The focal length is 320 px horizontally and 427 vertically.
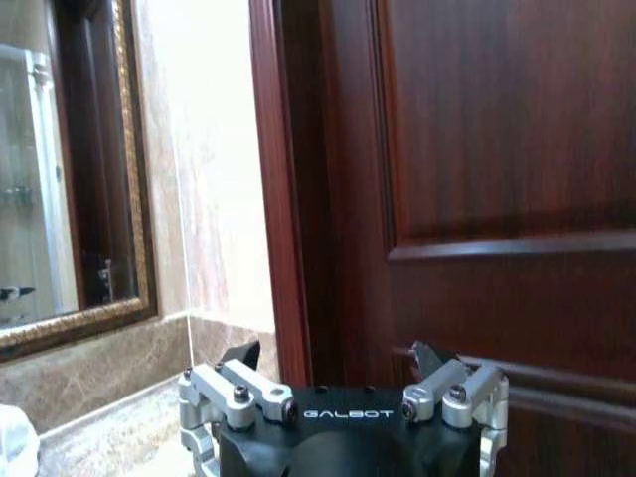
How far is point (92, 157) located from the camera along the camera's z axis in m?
1.63

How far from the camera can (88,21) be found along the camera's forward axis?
1543 mm

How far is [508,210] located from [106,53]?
4.621 ft

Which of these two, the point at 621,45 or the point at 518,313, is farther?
the point at 518,313

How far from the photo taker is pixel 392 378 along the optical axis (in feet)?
1.99

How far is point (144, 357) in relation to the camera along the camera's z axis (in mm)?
805

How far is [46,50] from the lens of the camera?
5.936ft

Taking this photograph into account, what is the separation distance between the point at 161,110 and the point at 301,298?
0.61 metres

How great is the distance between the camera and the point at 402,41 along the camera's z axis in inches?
21.67

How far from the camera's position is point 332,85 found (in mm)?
653

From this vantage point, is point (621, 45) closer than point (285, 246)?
Yes

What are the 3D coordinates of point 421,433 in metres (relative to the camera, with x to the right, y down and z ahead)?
(0.037, 0.053, 0.117)

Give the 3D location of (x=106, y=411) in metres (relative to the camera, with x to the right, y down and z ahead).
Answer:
(-0.486, 0.290, 0.722)

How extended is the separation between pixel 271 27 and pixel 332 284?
1.274 feet

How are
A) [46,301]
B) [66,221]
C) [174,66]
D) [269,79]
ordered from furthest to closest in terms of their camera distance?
1. [46,301]
2. [66,221]
3. [174,66]
4. [269,79]

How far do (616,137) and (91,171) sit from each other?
1974 millimetres

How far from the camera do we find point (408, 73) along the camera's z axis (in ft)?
1.80

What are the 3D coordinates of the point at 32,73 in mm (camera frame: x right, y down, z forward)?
(-1743, -762, 1934)

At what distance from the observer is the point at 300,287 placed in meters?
0.61

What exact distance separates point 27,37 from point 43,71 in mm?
219

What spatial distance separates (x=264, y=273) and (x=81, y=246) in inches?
55.43

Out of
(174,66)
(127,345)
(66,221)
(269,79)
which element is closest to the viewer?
(269,79)
